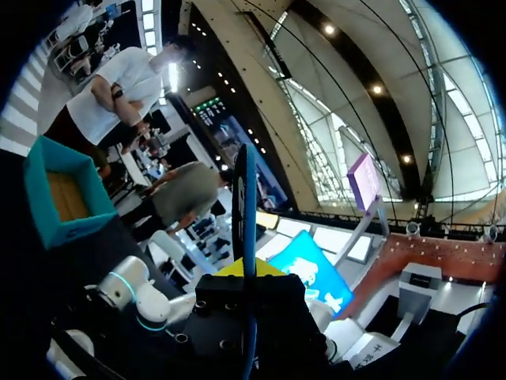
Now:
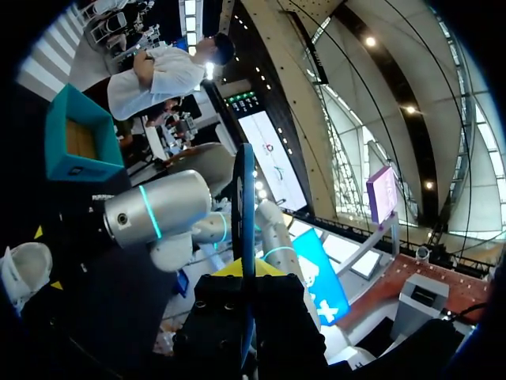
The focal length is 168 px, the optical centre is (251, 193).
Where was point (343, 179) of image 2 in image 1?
[320, 168]
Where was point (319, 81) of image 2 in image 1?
[283, 77]
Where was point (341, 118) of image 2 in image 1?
[309, 109]
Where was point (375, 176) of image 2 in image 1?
[354, 166]
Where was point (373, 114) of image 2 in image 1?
[340, 100]
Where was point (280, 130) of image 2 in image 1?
[250, 131]
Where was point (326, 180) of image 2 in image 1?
[304, 172]
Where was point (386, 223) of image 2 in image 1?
[372, 208]
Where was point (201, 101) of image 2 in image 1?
[168, 115]
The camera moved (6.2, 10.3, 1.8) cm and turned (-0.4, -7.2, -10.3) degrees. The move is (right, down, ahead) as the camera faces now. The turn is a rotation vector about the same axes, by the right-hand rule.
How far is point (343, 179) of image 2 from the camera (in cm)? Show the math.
Match in image 1: (320, 168)
Lens distortion: too large to triangulate
Depth ~ 574.8 cm
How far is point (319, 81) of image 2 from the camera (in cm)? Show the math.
Match in image 1: (283, 77)
Lens distortion: too large to triangulate
Depth ~ 481.5 cm
